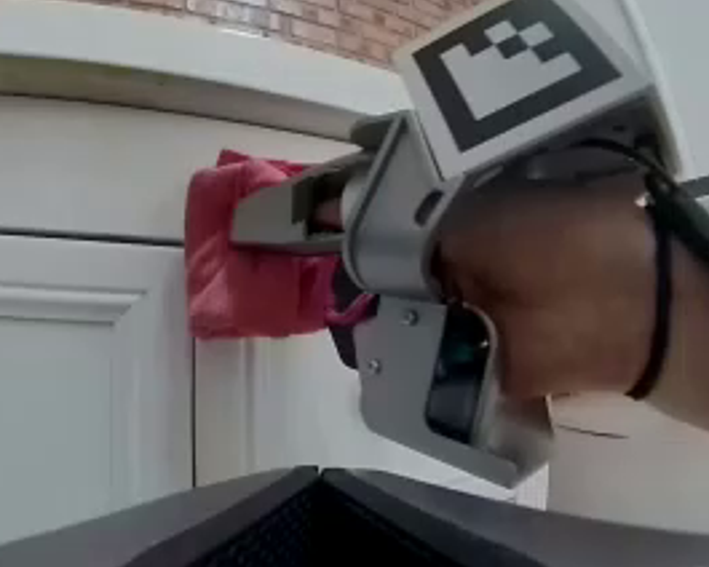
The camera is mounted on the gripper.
farther from viewpoint the point at <196, 137> vs the point at <25, 362>: The point at <196, 137>.
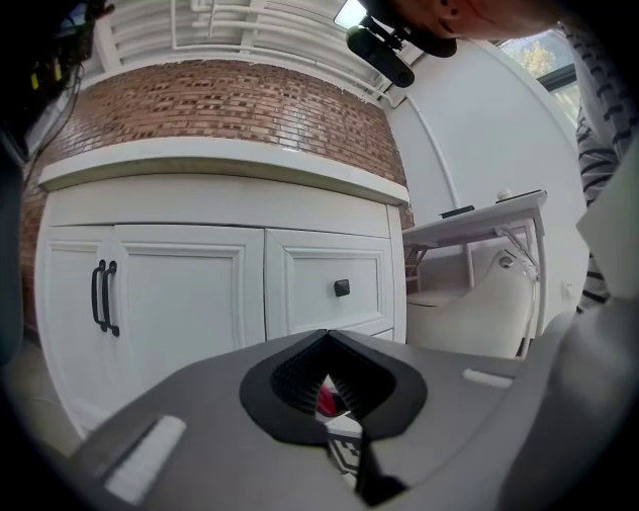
farther from viewpoint the point at <342, 344> vs the point at <378, 187>: The point at <378, 187>.
